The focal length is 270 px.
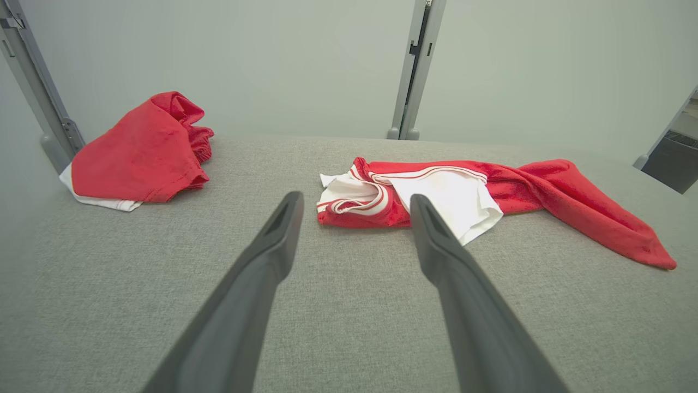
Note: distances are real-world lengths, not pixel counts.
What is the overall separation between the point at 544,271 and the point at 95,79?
1.067 m

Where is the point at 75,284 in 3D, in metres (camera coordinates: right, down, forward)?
(-0.241, 0.084, 0.222)

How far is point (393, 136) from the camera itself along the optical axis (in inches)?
35.81

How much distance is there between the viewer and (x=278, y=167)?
386mm

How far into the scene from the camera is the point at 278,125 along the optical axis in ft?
2.770

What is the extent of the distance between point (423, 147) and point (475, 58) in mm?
487

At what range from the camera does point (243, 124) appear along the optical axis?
2.711 feet

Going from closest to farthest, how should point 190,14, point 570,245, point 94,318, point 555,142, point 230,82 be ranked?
point 94,318 → point 570,245 → point 190,14 → point 230,82 → point 555,142

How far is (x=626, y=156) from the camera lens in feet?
3.318

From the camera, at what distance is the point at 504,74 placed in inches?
32.26

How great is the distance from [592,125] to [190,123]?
1246mm

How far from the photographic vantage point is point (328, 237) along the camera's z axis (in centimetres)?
28.6

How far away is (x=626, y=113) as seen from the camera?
909 millimetres

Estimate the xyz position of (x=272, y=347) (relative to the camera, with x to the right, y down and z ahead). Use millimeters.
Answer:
(-58, 122, 201)

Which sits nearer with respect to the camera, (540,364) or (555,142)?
(540,364)

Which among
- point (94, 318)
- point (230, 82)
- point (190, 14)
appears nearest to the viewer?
point (94, 318)

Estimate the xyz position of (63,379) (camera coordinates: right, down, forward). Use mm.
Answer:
(-199, 133, 170)

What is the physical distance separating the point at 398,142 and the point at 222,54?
1.808 ft

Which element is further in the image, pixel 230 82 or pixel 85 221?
pixel 230 82

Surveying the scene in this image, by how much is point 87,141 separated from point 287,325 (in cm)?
97.9

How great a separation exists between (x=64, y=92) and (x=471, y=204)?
1054mm

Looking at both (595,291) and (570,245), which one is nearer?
(595,291)

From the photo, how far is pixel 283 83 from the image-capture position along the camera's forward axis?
2.538 feet
